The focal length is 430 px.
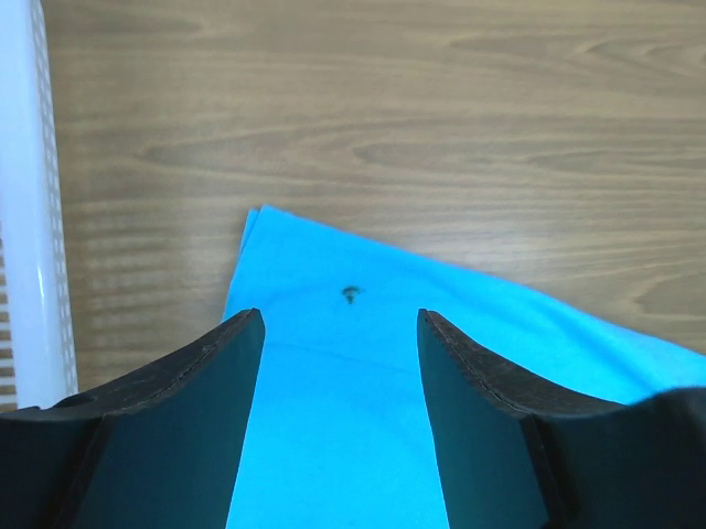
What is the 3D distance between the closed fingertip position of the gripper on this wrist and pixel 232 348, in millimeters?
44

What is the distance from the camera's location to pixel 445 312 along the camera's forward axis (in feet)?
0.879

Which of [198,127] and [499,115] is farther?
[499,115]

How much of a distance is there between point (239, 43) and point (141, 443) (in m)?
0.237

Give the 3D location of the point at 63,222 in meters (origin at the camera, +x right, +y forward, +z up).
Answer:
(-0.156, 0.228, 0.026)

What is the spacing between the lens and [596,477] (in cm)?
4.6

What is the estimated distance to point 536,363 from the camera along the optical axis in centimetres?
27.9

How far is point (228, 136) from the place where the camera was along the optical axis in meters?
0.243

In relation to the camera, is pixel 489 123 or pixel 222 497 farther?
pixel 489 123

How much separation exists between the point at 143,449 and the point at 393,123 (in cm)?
23.3

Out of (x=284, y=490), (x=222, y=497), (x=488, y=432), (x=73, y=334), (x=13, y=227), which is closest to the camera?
(x=488, y=432)

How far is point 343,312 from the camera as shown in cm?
25.6

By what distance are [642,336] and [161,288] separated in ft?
1.016

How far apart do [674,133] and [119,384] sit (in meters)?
0.365

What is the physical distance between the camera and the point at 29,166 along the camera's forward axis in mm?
149

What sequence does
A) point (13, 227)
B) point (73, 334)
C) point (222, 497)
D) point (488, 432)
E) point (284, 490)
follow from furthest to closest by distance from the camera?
point (284, 490) > point (73, 334) > point (13, 227) > point (222, 497) > point (488, 432)

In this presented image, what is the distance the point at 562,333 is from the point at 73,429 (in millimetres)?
286

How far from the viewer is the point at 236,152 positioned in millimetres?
244

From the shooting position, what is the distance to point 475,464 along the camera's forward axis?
79 mm

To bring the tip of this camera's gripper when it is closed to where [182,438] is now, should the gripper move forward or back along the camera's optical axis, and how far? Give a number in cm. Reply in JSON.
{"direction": "back", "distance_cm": 6.7}

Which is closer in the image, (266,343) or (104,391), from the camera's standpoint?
(104,391)

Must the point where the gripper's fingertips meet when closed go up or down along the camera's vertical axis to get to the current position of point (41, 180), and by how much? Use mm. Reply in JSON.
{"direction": "up", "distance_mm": 49}

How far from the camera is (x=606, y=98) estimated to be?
0.288 m

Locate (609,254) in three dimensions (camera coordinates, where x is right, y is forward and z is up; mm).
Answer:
(173, 292, 11)

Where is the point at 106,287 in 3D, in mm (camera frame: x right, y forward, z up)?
(-136, 234, -9)

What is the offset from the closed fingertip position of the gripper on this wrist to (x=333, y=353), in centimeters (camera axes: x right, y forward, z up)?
(-0.8, 10.7, -3.3)

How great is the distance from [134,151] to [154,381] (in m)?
0.191
